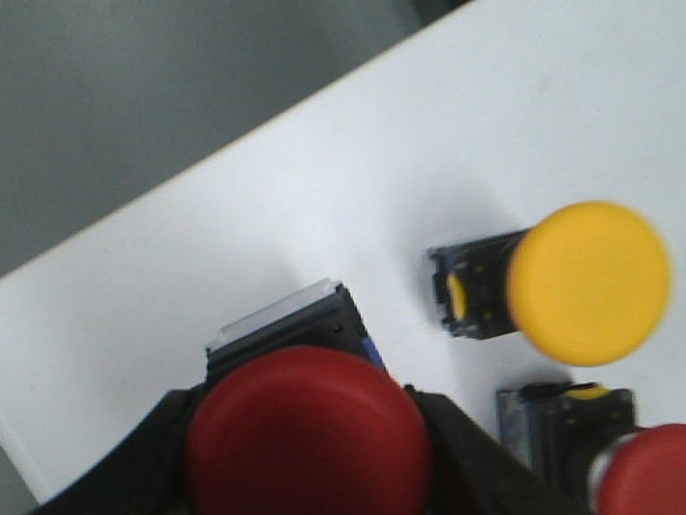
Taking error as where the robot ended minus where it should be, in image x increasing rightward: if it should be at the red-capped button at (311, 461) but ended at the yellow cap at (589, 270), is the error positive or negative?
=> positive
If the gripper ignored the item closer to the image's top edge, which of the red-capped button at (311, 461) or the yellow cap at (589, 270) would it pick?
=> the red-capped button
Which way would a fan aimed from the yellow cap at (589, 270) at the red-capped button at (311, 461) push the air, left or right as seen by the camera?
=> left
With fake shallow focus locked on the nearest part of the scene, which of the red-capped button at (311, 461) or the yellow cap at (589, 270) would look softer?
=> the yellow cap
